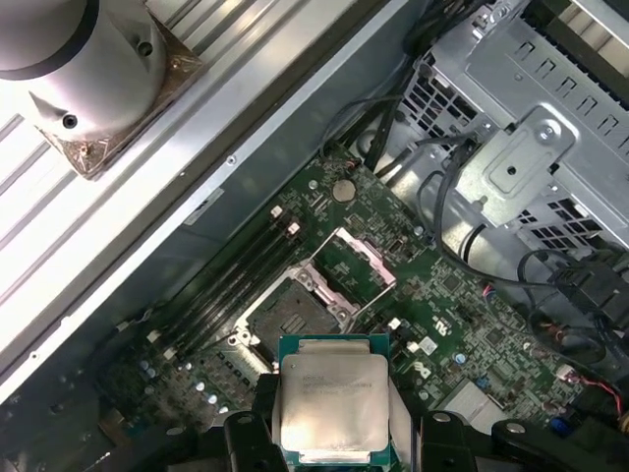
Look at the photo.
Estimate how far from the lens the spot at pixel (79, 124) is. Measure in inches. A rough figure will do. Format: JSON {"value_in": 14}
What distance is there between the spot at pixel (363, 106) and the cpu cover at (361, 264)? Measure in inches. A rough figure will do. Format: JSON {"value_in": 5}
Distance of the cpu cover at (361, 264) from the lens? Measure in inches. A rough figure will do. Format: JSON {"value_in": 13}
